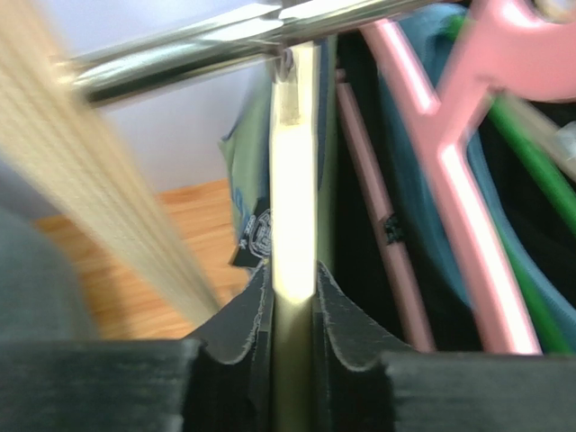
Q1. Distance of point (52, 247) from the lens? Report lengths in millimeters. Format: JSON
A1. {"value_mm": 516}

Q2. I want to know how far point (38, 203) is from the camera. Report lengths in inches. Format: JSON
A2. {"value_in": 25.5}

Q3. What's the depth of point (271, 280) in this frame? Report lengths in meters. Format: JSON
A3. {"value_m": 0.112}

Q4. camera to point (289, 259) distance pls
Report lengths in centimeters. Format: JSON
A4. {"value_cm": 10.9}

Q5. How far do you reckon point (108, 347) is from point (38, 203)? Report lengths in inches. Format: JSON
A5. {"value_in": 28.8}

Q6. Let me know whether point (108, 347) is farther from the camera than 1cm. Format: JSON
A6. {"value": true}

